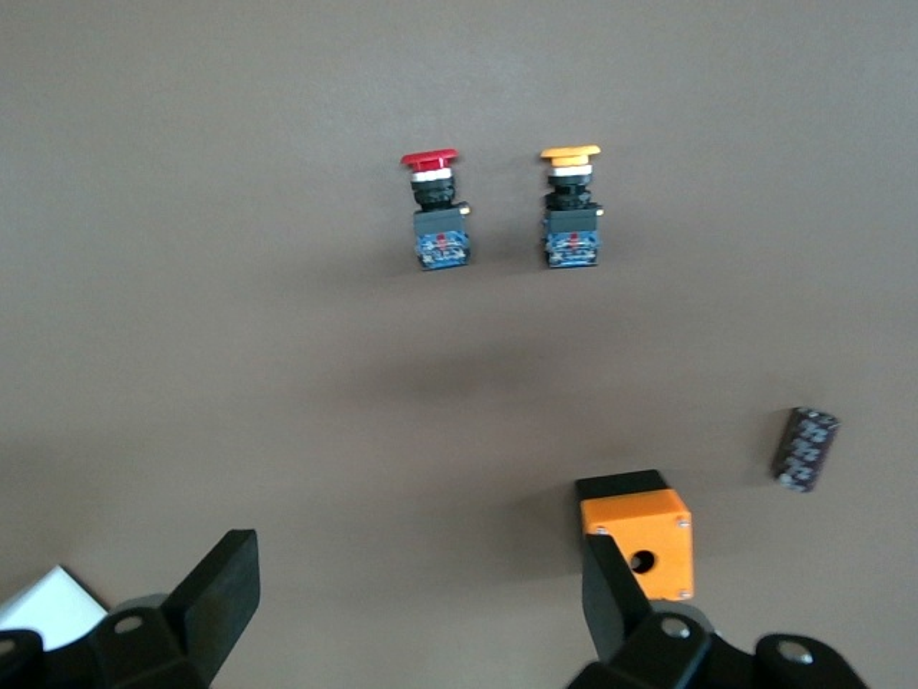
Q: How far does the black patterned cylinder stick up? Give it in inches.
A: It stands 1.1 in high.
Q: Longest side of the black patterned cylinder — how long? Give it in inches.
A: Maybe 2.6 in.
